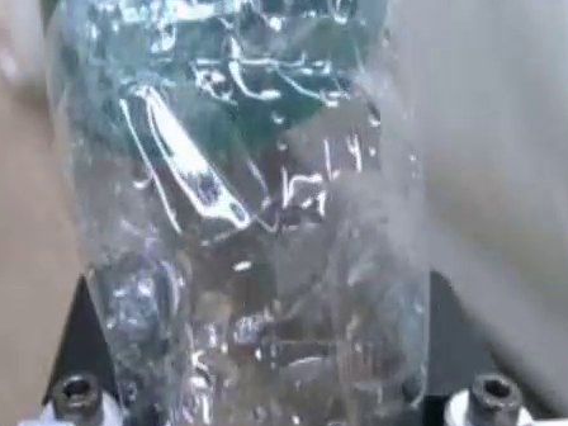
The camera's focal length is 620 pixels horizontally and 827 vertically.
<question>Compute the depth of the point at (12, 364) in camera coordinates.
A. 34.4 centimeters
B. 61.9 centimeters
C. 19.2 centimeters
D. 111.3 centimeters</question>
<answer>B.</answer>
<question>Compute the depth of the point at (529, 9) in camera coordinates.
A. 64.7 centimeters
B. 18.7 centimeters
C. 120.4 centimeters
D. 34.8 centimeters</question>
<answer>D.</answer>
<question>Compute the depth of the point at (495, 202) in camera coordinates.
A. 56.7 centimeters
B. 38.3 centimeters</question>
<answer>B.</answer>
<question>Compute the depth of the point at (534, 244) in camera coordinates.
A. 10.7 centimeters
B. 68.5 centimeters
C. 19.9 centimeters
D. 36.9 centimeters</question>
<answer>D.</answer>
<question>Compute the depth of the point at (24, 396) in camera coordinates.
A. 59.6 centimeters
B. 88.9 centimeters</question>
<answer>A.</answer>
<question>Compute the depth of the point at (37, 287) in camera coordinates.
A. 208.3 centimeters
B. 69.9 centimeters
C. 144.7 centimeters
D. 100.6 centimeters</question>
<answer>B.</answer>
